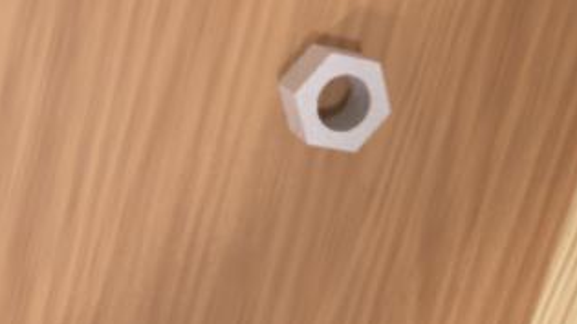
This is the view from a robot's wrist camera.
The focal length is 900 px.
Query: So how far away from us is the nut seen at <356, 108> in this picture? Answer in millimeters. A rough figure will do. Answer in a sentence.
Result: Along the camera's viewing axis, the nut seen at <356, 108> is 380 mm out.
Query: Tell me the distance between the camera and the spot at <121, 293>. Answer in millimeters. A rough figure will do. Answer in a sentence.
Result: Relative to the camera, the spot at <121, 293> sits at a depth of 379 mm.
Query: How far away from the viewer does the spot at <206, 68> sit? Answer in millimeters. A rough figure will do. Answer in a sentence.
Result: The distance between the lens and the spot at <206, 68> is 362 mm.
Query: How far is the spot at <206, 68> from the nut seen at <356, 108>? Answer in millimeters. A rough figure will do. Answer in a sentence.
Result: distance from the spot at <206, 68> to the nut seen at <356, 108> is roughly 66 mm
